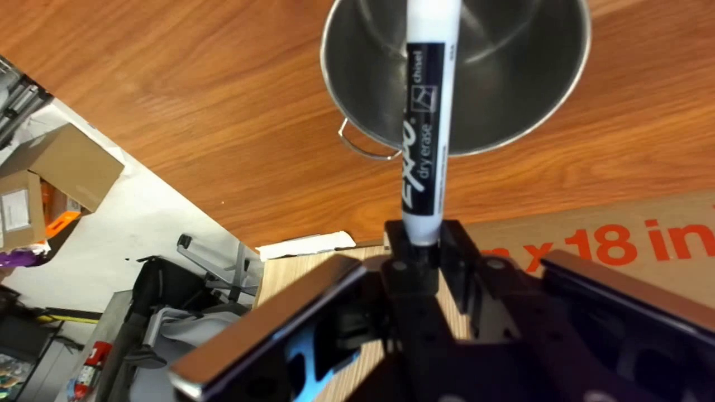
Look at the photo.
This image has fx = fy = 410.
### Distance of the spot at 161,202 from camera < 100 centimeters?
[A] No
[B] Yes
[A]

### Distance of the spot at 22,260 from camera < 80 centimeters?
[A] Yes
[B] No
[B]

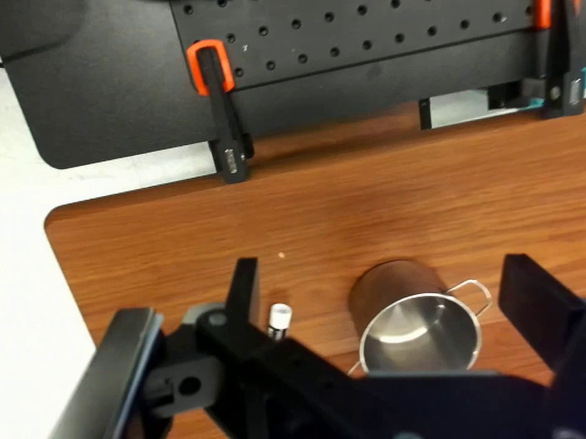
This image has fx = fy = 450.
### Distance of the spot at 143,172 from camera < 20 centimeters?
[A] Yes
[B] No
[B]

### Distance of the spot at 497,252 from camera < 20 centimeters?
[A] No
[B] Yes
[A]

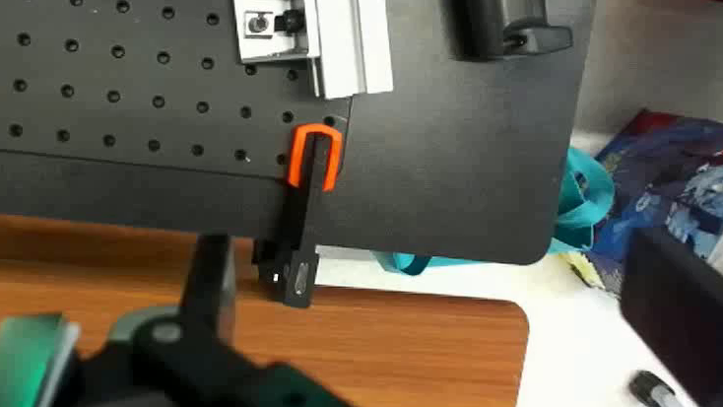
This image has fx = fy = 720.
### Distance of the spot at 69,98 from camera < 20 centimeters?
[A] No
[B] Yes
[A]

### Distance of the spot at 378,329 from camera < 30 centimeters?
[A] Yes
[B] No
[B]

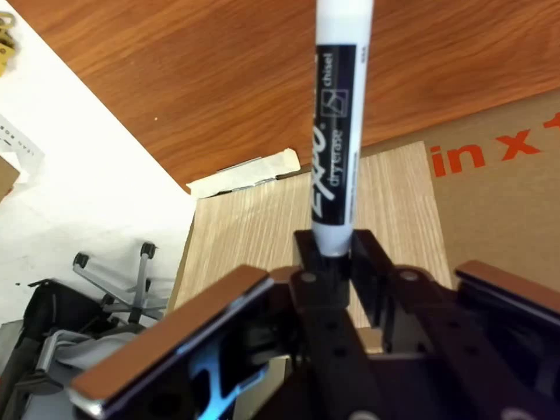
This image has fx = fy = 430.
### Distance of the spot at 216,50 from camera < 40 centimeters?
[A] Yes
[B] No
[A]

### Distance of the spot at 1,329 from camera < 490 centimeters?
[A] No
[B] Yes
[B]

